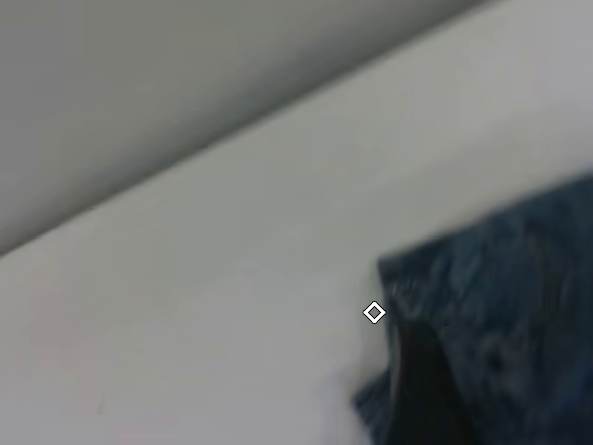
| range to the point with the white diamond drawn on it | 413 mm |
